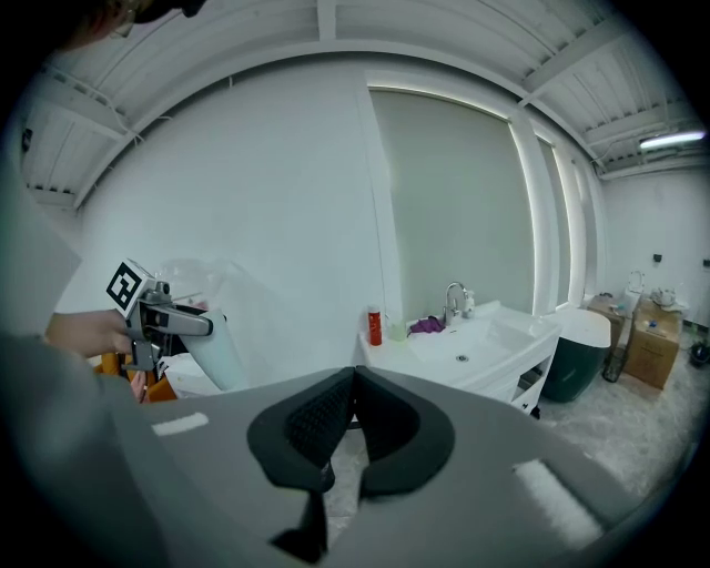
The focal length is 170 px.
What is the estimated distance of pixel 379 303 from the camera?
35.15 inches

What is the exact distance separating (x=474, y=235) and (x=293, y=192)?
123.6cm

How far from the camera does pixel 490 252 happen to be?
3.588 feet

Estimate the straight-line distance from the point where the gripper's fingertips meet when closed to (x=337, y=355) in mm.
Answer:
884

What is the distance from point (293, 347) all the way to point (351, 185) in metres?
0.93

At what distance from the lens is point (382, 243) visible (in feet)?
2.80

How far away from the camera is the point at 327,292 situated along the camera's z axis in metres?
0.86

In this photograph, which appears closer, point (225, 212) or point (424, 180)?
point (225, 212)

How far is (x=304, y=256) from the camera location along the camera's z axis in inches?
32.45

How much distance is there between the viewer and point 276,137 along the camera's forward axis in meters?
0.71

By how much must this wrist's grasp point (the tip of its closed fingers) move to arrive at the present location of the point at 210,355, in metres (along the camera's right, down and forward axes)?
(-0.208, 0.055, 0.087)

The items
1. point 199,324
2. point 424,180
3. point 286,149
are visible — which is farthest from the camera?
point 424,180

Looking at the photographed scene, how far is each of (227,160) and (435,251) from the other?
55.09 inches

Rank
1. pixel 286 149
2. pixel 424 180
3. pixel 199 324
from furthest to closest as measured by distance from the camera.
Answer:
1. pixel 424 180
2. pixel 286 149
3. pixel 199 324

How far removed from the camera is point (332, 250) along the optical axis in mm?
833

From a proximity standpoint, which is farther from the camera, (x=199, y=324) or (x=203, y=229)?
(x=203, y=229)

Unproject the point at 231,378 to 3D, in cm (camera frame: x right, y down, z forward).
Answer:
(-19.5, 15.2, 21.1)

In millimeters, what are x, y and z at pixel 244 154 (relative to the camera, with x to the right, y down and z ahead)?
(-618, -726, 709)

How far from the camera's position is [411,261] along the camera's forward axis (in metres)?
1.03

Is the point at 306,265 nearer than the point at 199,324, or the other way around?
the point at 199,324

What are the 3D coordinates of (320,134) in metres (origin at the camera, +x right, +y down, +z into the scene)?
(-0.189, -0.823, 0.741)

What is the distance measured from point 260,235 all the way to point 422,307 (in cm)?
106.8

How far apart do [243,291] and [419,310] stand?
1080 millimetres

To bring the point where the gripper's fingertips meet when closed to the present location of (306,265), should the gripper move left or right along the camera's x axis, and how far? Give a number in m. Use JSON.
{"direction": "left", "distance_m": 0.234}

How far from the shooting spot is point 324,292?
85.6cm

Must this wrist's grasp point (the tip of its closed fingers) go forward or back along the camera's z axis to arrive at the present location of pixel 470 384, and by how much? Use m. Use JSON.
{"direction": "forward", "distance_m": 0.338}

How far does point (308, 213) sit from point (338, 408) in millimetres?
863
